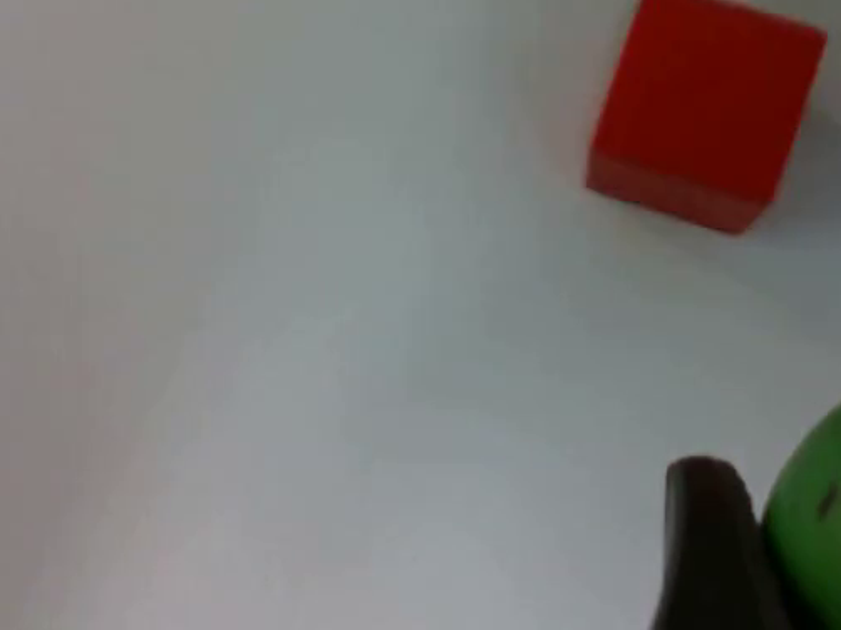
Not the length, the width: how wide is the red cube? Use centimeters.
Close to 4.8 cm.

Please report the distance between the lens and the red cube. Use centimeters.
Close to 26.2 cm.

